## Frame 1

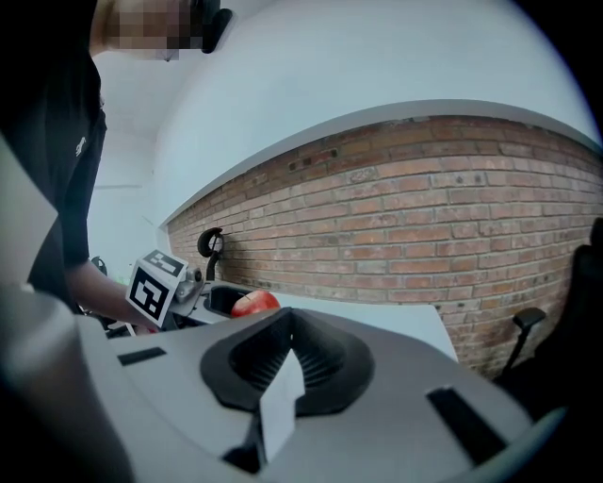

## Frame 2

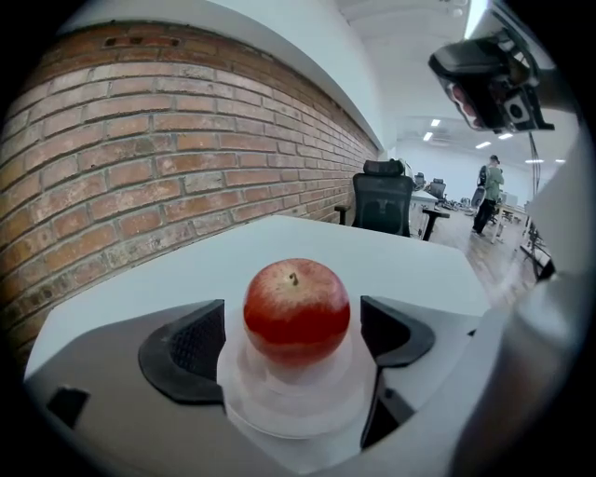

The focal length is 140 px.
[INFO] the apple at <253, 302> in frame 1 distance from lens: 187 millimeters
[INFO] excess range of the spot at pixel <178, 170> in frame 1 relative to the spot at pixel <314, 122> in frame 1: 521 millimeters
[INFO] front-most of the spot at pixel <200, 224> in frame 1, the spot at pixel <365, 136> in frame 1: the spot at pixel <365, 136> in frame 1
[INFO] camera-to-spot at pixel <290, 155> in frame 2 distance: 555 millimeters
